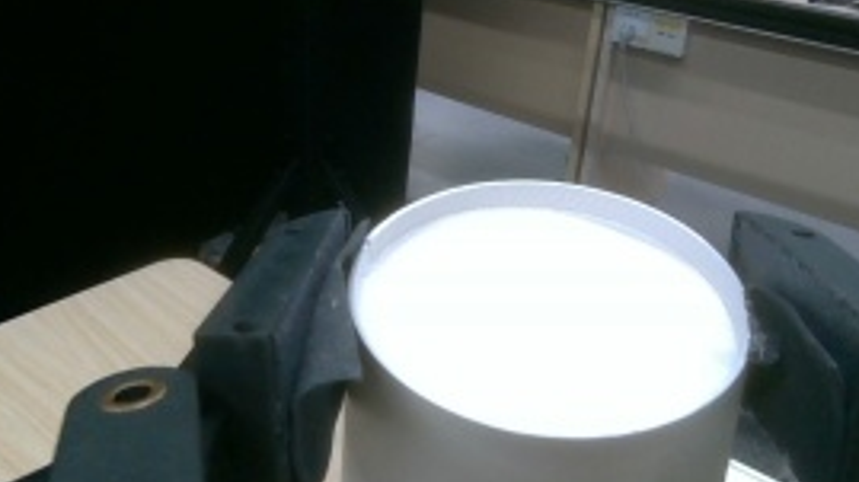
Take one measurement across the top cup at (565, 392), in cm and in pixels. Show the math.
Actual span ≈ 4.4 cm
Edge pixels: (363, 382), (739, 402)
Span in pixels = √((739 − 363)² + (402 − 382)²) = 377 px
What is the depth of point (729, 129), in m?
1.58
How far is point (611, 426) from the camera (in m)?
0.07
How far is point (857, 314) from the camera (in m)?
0.07
